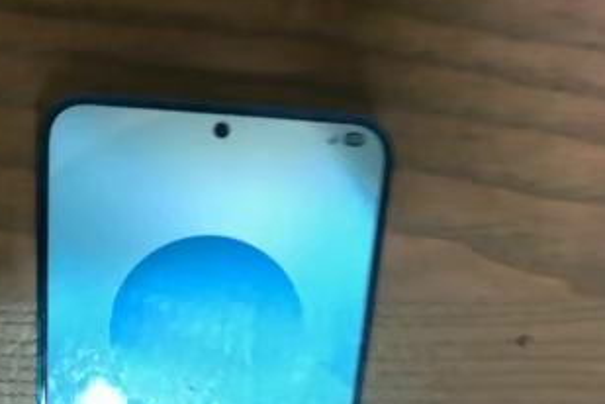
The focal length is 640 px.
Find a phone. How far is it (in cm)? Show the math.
Position in the image: (214, 202)
Endpoints: (40, 364), (363, 364)
Size in pixels = 363 − 40 = 323 px
True size ≈ 7.5 cm
Distance from the camera = focal length × true size / size in pixels = 640 × 7.5 / 323 = 14.9 cm
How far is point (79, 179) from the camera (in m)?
0.135
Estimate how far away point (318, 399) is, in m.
0.151
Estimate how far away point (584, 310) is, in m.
0.162
